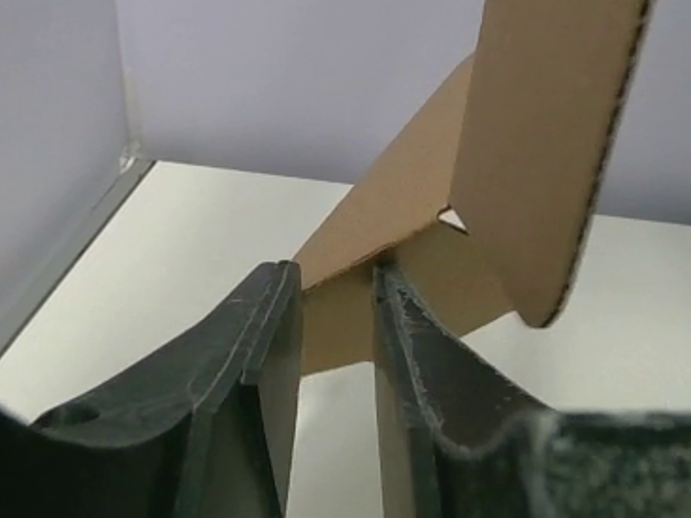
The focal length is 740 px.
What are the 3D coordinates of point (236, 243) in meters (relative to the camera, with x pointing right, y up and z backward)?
(-0.106, 0.016, -0.721)

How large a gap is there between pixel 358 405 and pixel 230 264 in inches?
8.09

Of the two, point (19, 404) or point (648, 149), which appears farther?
point (648, 149)

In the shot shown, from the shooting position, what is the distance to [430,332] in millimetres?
103

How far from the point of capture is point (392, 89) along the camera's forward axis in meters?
0.795

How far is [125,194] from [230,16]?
226mm

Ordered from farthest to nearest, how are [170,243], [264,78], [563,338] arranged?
[264,78]
[170,243]
[563,338]

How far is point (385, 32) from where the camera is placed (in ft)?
2.493

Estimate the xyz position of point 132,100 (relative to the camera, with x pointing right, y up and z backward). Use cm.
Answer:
(-25.1, 18.7, -86.0)

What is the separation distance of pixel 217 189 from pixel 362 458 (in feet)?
1.247

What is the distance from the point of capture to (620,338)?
2.083 feet

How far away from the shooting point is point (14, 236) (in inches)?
26.46

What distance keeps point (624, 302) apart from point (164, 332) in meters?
0.407

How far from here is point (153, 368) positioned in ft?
0.297

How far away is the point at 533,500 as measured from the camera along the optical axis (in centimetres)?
3.2

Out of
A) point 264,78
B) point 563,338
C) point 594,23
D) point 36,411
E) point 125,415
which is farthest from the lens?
point 264,78

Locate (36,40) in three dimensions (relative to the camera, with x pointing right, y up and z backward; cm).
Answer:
(-27.9, 19.7, -65.1)

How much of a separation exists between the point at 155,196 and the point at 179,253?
106 mm

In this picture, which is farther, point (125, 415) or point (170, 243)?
point (170, 243)

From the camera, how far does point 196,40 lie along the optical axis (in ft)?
2.629

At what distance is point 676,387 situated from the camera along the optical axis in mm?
590

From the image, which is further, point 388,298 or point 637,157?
point 637,157

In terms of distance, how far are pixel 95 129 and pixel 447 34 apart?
39.2 cm
